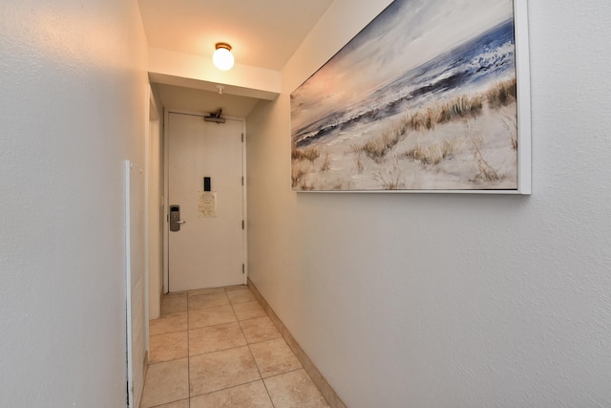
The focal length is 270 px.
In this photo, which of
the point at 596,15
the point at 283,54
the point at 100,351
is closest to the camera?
the point at 596,15

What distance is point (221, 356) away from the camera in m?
2.12

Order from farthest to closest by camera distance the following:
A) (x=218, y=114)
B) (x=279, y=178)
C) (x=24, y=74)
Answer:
1. (x=218, y=114)
2. (x=279, y=178)
3. (x=24, y=74)

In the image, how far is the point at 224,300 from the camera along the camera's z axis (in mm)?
3225

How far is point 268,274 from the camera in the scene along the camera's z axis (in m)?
2.86

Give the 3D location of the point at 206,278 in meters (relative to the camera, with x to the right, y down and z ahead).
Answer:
(-1.33, 1.00, 3.59)

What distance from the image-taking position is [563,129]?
631 millimetres

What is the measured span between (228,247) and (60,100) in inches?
127

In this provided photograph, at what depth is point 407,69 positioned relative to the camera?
1015mm

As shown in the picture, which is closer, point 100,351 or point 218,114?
point 100,351

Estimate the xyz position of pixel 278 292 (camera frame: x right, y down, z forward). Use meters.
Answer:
(-0.26, 0.85, 2.56)

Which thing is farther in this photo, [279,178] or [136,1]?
[279,178]

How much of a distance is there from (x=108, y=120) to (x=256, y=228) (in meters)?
2.39

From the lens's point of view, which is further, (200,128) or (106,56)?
(200,128)

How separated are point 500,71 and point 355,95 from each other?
68 centimetres

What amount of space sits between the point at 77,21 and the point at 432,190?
1.14m

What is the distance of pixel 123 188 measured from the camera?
125 centimetres

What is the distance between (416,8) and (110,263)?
1.48m

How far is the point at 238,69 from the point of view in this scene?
2.23m

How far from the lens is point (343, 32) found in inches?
57.1

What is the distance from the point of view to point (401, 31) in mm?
1038

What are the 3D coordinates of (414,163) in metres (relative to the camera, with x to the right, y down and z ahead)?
(0.40, -0.15, 0.98)

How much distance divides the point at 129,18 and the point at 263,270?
242 centimetres
